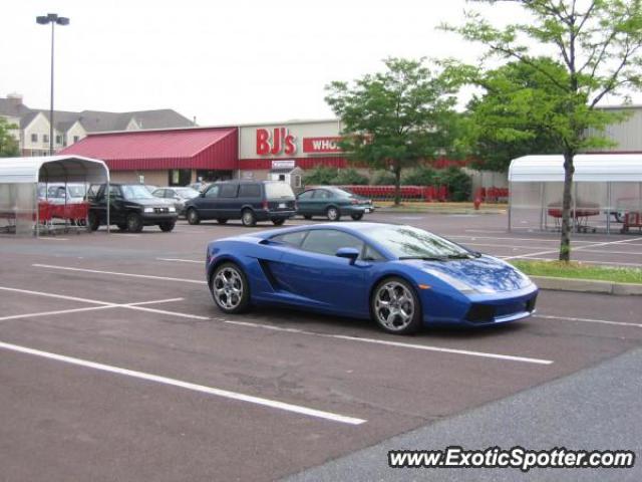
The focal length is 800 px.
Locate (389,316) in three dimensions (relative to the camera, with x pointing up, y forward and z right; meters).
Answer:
(-0.83, 8.77, 0.76)

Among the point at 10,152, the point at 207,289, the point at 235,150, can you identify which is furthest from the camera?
the point at 10,152

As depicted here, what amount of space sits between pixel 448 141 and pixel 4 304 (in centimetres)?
3544

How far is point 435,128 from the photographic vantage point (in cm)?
4456

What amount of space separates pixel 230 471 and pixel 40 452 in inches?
50.5

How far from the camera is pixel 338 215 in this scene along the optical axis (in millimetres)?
34031

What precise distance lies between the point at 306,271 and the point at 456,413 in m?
3.92

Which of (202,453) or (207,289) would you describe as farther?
(207,289)

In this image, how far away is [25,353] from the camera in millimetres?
7801

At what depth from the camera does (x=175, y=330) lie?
9102 millimetres

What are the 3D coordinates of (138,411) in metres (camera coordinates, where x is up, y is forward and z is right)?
(-1.26, 5.89, -1.34)

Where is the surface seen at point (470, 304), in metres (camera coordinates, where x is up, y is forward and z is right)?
(-0.66, 8.25, 1.55)

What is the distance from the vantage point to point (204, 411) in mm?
5898

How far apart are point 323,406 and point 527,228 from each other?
916 inches

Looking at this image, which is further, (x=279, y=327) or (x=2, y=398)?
(x=279, y=327)

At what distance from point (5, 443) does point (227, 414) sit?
1.51 meters

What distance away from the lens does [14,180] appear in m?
25.0

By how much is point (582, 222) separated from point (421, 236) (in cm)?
1925

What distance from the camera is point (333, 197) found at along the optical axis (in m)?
34.2

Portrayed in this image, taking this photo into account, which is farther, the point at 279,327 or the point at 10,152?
the point at 10,152

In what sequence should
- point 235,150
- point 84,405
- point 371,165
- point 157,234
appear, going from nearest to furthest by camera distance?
point 84,405 → point 157,234 → point 371,165 → point 235,150

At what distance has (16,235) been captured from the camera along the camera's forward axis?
2548cm

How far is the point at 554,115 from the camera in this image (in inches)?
546
